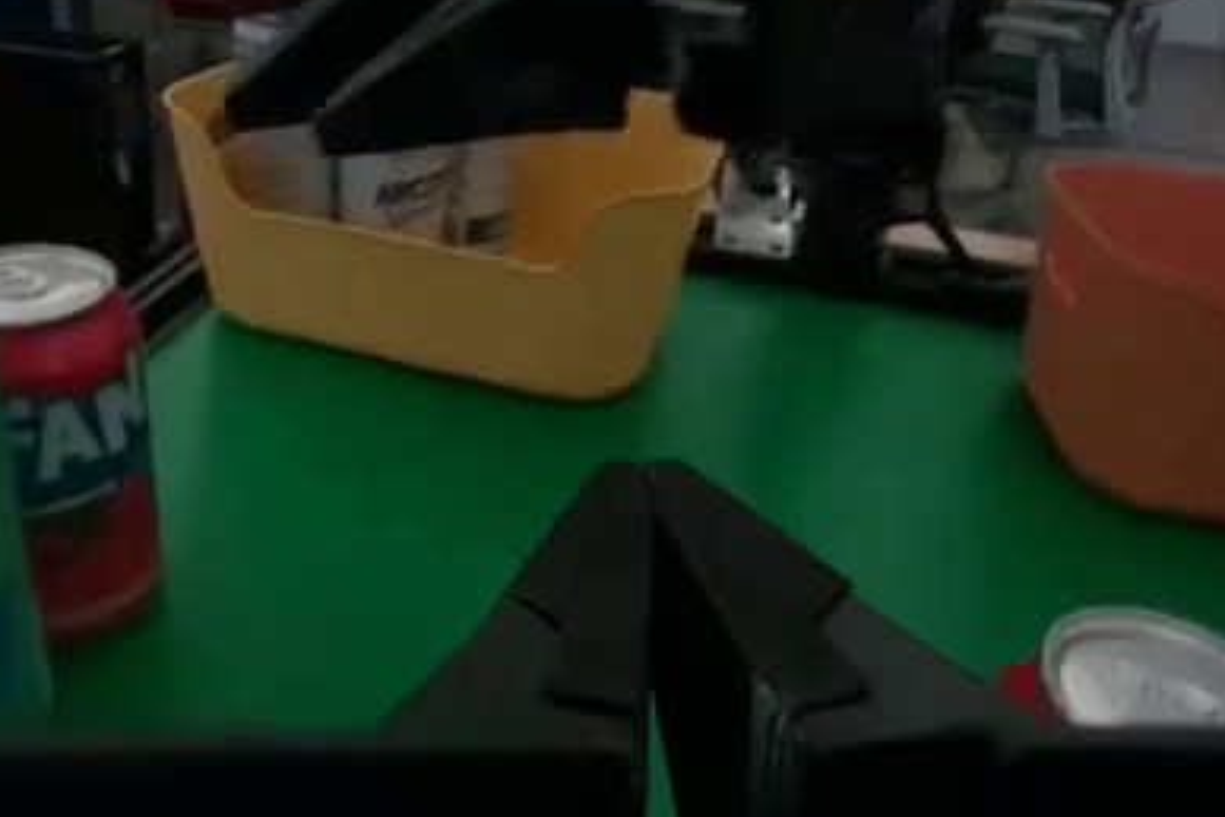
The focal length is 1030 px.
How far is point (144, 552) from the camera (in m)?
0.353
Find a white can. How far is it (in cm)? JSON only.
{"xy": [390, 182], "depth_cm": 52.2}
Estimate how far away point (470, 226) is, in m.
0.575
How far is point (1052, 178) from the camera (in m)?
0.546
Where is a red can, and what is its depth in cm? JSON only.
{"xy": [39, 289], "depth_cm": 30.9}
